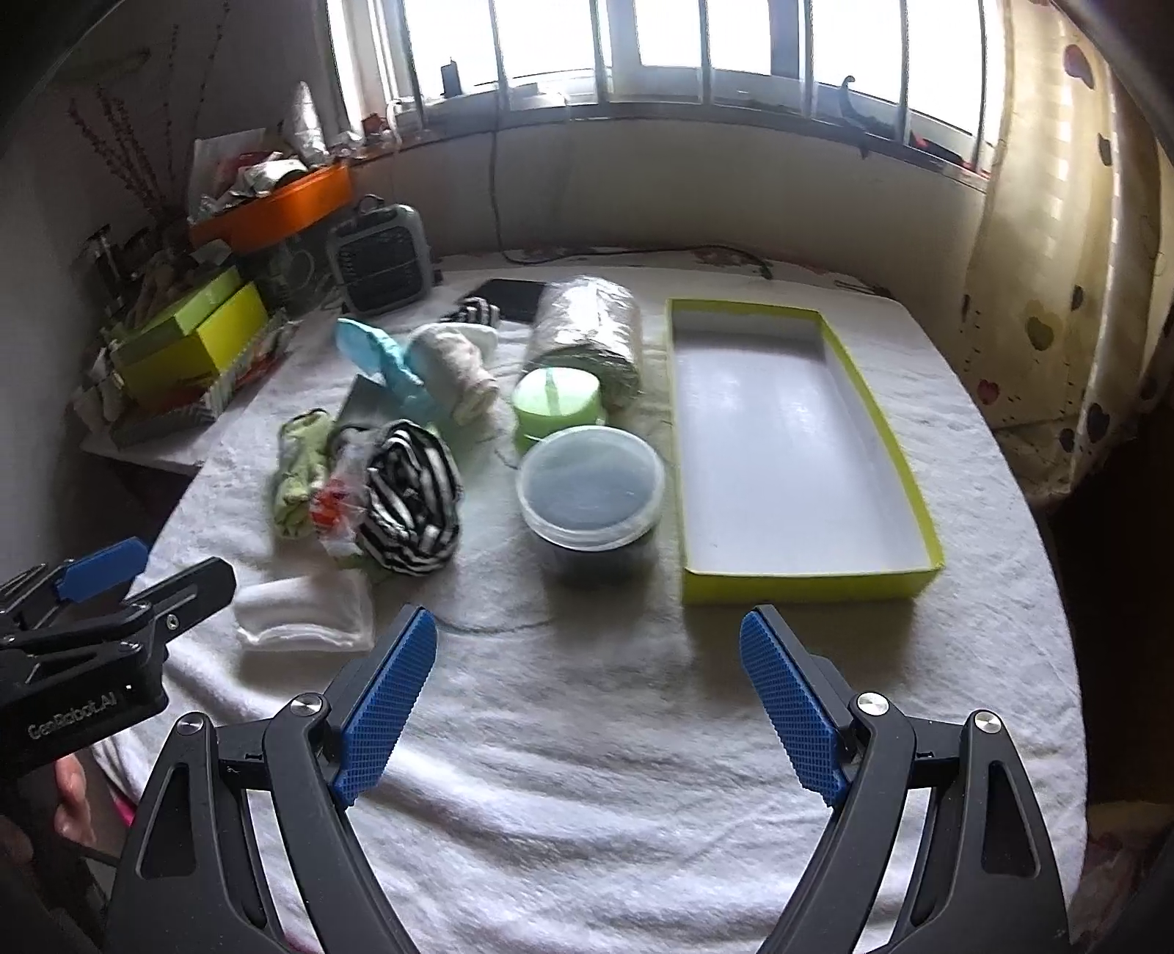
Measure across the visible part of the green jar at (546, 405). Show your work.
Physical size ≈ 5.2 cm
Edges: (515, 417), (600, 385)
Size in pixels = √((600 - 515)² + (417 - 385)²) = 91 px
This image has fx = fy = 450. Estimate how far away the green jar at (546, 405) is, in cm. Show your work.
Depth = focal length × physical size / size in pixels = 450 × 5.2 / 91 = 25.7 cm
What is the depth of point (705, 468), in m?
0.28
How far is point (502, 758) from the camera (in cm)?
18.3
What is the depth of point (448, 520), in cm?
24.4
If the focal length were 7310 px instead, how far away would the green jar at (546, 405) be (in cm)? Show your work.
Depth = focal length × physical size / size in pixels = 7310 × 5.2 / 91 = 417.7 cm
